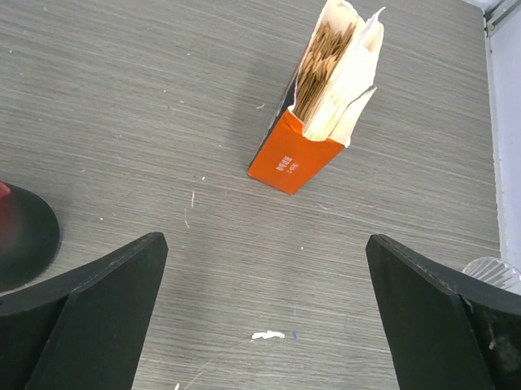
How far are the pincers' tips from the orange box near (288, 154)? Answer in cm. Approx. 15.8cm.
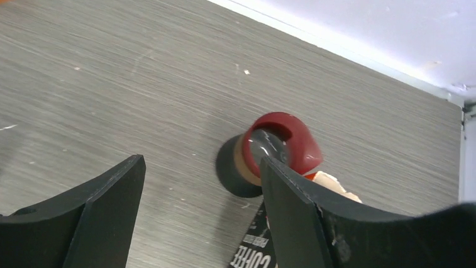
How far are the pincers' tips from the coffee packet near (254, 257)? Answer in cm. Approx. 19.5cm.
